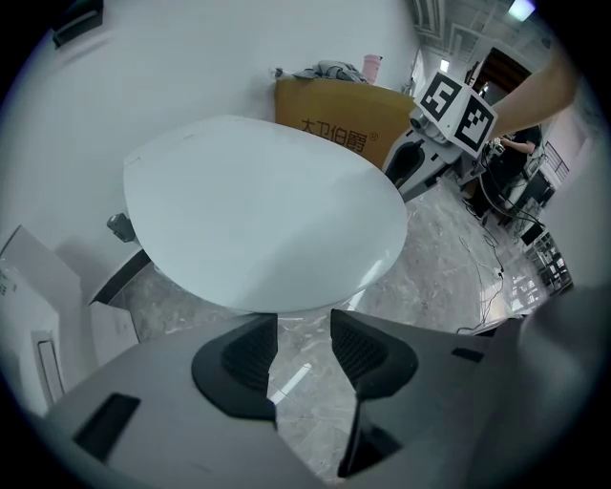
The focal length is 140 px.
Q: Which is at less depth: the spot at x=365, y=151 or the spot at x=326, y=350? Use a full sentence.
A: Checking the spot at x=365, y=151 against the spot at x=326, y=350, the one with less depth is the spot at x=326, y=350.
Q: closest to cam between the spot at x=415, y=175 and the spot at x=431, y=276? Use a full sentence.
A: Looking at the spot at x=415, y=175 and the spot at x=431, y=276, what sits nearer the lens is the spot at x=415, y=175.
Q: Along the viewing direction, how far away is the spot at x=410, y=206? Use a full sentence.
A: The estimated depth of the spot at x=410, y=206 from the camera is 39.9 inches.
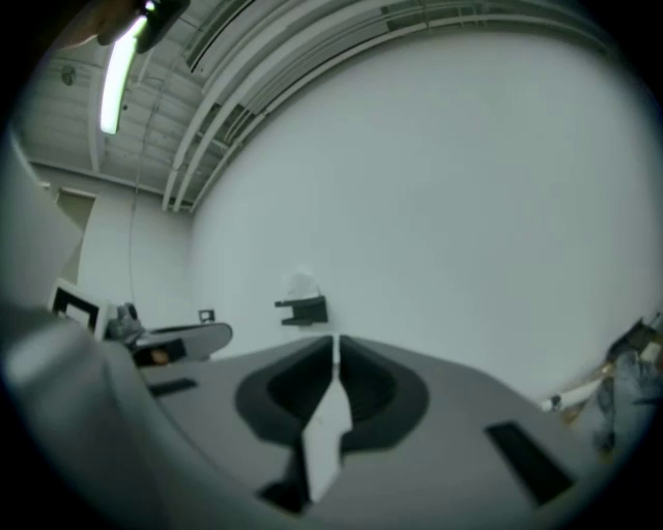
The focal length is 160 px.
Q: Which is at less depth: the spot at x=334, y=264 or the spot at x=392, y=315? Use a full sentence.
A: Checking the spot at x=334, y=264 against the spot at x=392, y=315, the one with less depth is the spot at x=392, y=315.
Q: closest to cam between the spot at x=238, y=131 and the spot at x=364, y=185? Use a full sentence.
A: Looking at the spot at x=238, y=131 and the spot at x=364, y=185, what sits nearer the lens is the spot at x=364, y=185.
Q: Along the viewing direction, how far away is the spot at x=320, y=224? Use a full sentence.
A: The estimated depth of the spot at x=320, y=224 from the camera is 23.1 inches.
